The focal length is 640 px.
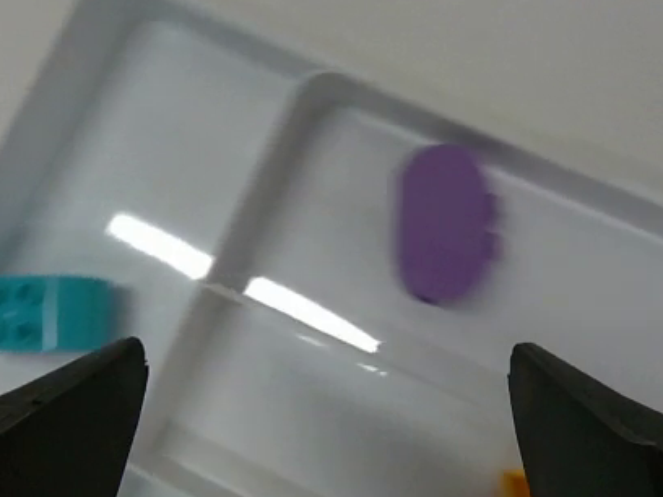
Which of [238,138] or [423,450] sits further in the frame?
[238,138]

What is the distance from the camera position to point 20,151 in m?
0.310

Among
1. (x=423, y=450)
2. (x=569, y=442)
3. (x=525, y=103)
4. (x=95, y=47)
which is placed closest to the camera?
(x=569, y=442)

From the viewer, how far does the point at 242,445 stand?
0.284m

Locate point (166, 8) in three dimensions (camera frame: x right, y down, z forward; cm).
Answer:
(-8.2, -11.9, 32.5)

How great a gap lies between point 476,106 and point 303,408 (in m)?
0.163

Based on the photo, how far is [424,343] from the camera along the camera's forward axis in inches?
11.17

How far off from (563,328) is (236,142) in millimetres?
175

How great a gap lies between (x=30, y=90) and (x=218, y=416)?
173 mm

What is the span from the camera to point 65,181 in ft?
1.038

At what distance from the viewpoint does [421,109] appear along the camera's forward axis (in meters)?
0.282

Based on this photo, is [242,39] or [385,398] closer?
[385,398]

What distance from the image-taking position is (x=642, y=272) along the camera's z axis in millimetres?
280

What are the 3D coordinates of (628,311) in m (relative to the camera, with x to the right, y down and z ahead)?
(0.132, 0.028, 0.278)

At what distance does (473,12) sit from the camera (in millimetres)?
312

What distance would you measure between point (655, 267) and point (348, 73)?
0.167 meters

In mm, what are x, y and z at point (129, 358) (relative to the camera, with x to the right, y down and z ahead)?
(-45, 25, 143)

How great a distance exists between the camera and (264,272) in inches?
11.68

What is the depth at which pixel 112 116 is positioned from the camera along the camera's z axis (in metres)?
0.320

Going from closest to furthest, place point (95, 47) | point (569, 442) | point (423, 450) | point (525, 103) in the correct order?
point (569, 442)
point (423, 450)
point (525, 103)
point (95, 47)

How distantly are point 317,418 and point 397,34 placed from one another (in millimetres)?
186

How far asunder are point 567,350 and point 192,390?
0.557 feet

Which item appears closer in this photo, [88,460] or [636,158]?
[88,460]
